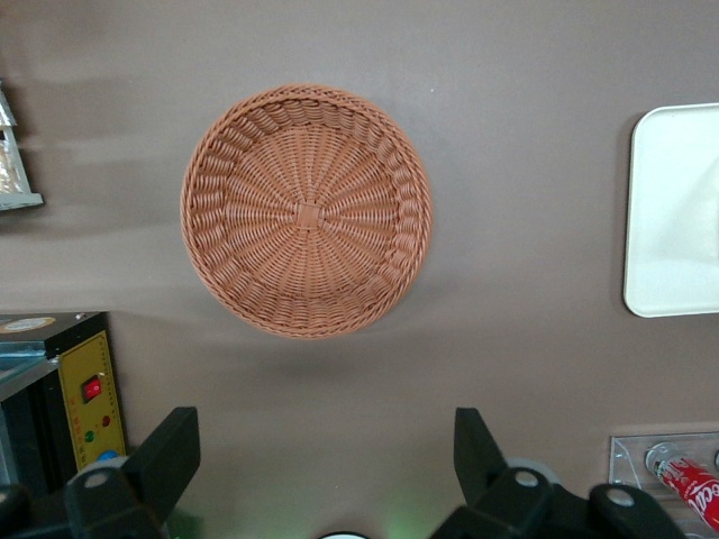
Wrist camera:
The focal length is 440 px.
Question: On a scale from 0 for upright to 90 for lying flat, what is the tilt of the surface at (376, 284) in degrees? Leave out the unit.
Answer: 43

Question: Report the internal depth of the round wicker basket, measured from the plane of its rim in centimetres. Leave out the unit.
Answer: 4.4

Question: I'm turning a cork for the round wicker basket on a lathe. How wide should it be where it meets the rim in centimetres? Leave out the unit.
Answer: 27.4

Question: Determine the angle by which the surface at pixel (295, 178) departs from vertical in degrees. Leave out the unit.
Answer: 86

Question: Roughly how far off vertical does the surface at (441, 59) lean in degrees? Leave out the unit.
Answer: 90

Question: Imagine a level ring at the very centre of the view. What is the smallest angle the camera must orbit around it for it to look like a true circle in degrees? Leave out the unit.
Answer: 11

